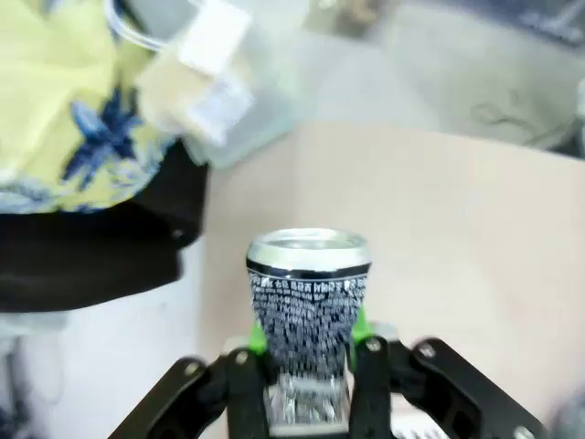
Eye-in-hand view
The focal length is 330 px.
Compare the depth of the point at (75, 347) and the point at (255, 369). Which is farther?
point at (75, 347)
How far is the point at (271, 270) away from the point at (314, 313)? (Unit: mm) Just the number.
21
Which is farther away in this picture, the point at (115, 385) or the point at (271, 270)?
point at (115, 385)
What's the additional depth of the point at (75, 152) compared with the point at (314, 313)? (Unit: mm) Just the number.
70
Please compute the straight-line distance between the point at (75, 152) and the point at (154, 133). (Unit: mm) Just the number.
76
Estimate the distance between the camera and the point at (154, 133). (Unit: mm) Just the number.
242
